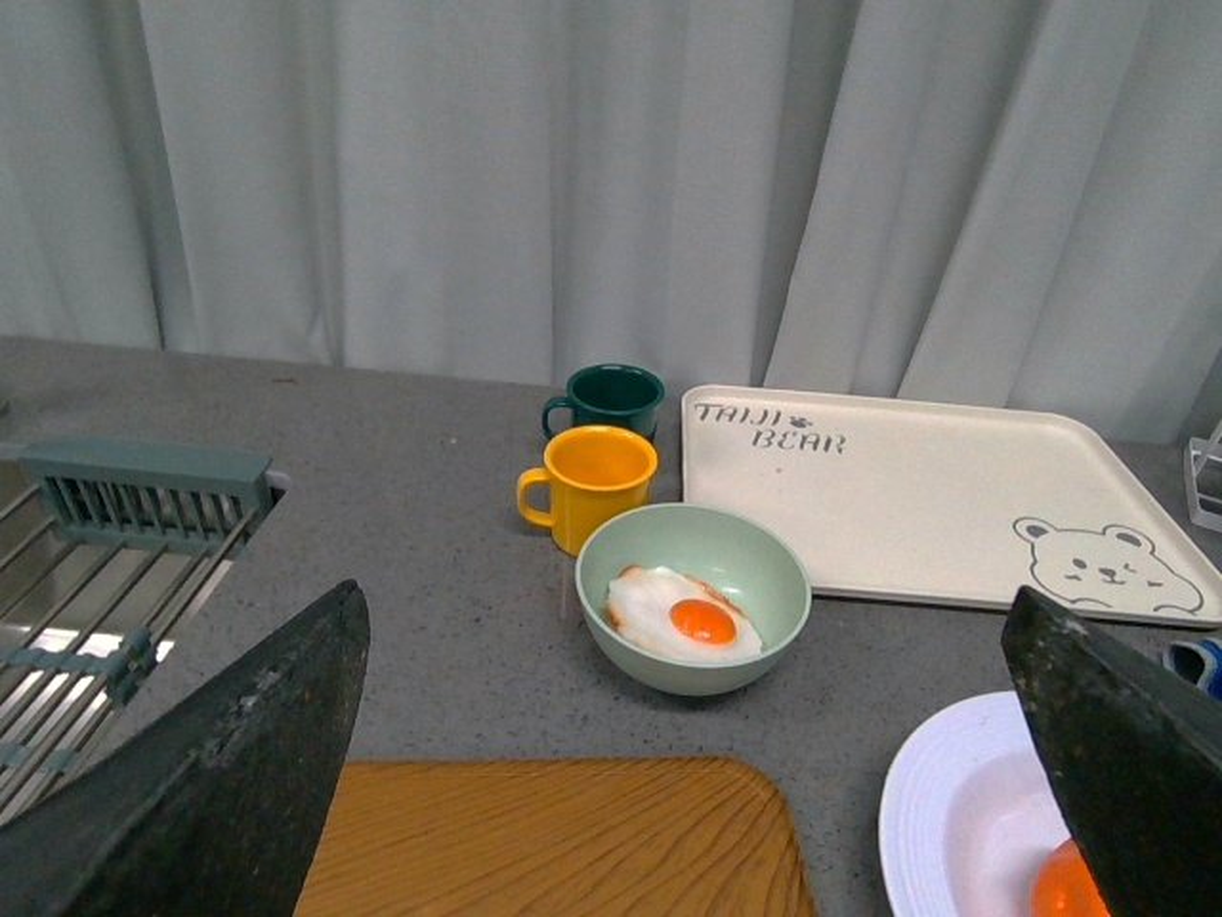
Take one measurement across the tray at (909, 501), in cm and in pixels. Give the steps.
True size ≈ 38.9 cm
Edges: (683, 481), (1176, 525)
Apparent size = sqrt((1176 - 683)^2 + (525 - 481)^2) = 495 px
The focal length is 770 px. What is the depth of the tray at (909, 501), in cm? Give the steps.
Depth = focal length * true size / apparent size = 770 * 38.9 / 495 = 60.5 cm
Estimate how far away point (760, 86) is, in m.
0.58
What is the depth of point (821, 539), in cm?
56.7
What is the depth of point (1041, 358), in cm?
68.9
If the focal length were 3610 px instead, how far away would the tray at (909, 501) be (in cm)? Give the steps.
Depth = focal length * true size / apparent size = 3610 * 38.9 / 495 = 283.7 cm
